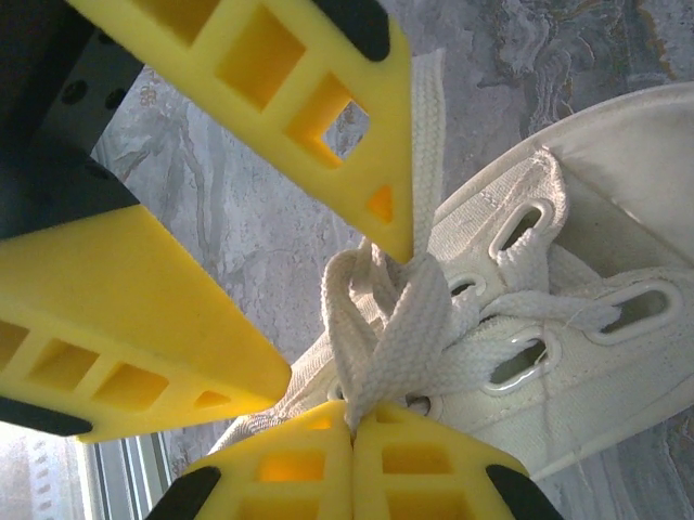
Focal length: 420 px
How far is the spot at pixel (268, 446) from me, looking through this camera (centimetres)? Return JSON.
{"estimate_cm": 7.1}
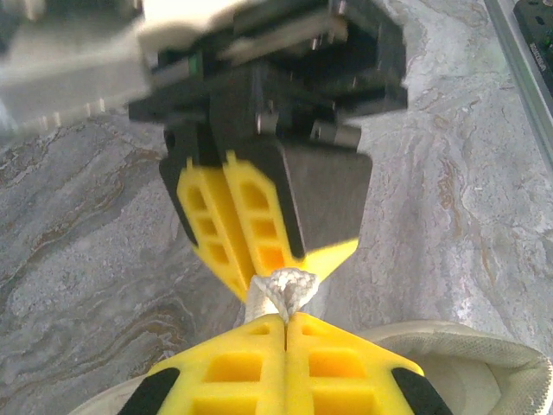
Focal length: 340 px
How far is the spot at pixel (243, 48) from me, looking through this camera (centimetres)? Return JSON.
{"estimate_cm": 10.2}
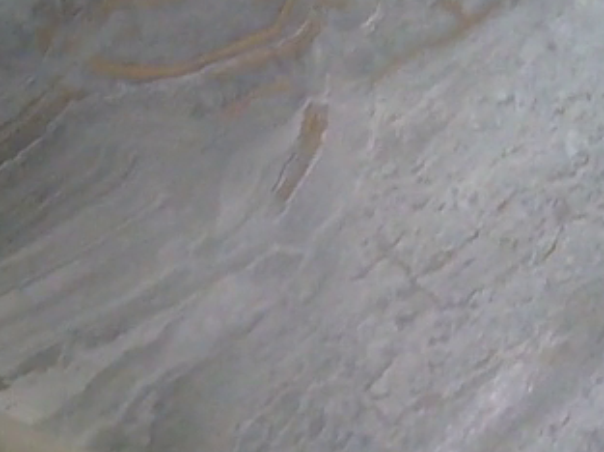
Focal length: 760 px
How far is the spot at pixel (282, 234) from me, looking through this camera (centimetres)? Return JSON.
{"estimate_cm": 17.2}
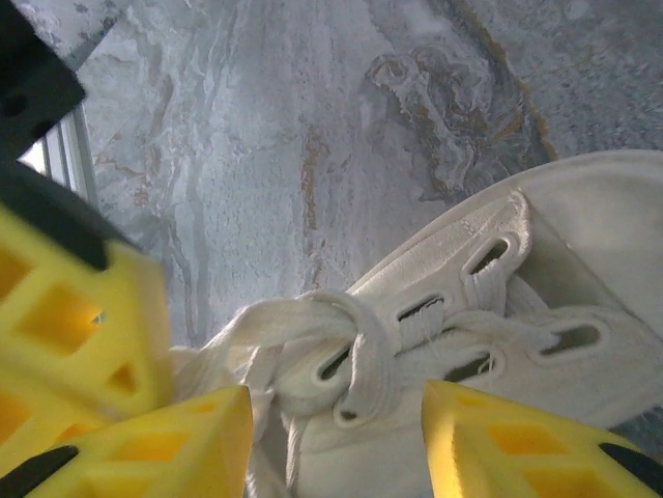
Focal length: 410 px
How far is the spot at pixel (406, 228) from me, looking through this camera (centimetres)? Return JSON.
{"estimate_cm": 21.7}
